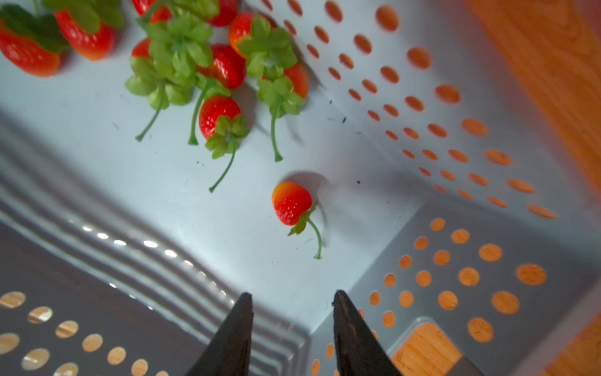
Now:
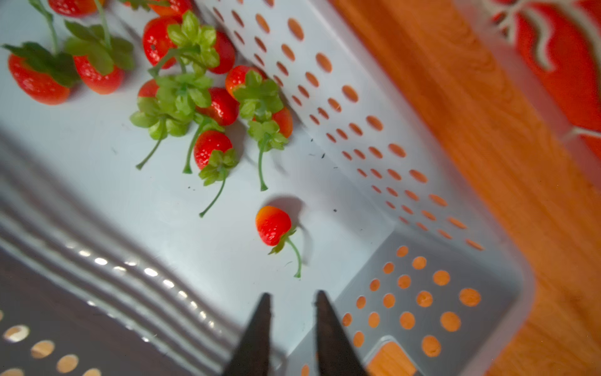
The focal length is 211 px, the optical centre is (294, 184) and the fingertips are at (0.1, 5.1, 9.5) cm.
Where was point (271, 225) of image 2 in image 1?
[290, 203]
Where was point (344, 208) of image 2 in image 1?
[369, 179]
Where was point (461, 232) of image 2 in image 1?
[524, 196]
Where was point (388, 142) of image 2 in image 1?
[434, 84]
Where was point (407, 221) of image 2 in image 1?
[445, 190]
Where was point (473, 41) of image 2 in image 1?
out of view
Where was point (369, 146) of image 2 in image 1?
[405, 96]
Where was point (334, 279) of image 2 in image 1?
[358, 257]
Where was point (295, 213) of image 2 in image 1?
[314, 189]
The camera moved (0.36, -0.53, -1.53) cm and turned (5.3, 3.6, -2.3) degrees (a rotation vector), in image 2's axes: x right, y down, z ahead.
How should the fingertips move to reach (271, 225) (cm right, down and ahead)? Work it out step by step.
Match in image 1: (290, 203)
Lens distortion: small
Corrected for the turn = (290, 203) rotated by (-5.3, -3.6, 2.3) degrees = (275, 223)
Disparity in x = 275 - 271 = 4 px, too small to triangulate
Depth by eye ~ 14.3 cm
Right of the camera ~ -1.6 cm
Down from the camera ~ 2.6 cm
From the fingertips = (right, down, depth) - fingertips = (-1.6, 2.6, 14.3) - (0.1, 5.1, 9.5) = (-1.7, -2.5, 4.8) cm
Between the fingers? no
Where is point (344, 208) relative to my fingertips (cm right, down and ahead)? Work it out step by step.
Match in image 1: (369, 179)
Lens distortion: small
Corrected for the turn = (369, 179) rotated by (-5.3, -3.6, 2.3) degrees = (354, 201)
Disparity in x = 354 - 344 = 10 px
Pixels from centre = 354 - 294 = 60 px
Depth = (focal length * move right - pixels from centre * move ahead) / disparity = (211 * 0.36 - 60 * (-1.53)) / 10 = (75.96 - (-91.8)) / 10 = 167.76 / 10 = 16.8 cm
Right of the camera = (x - centre x) * depth / focal length = (344 - 294) * 16.8 / 211 = 4.0 cm
Down from the camera = (y - centre y) * depth / focal length = (208 - 184) * 16.8 / 211 = 1.9 cm
From the fingertips = (right, down, depth) - fingertips = (4.0, 1.9, 16.8) - (0.1, 5.1, 9.5) = (3.9, -3.2, 7.3) cm
Between the fingers? no
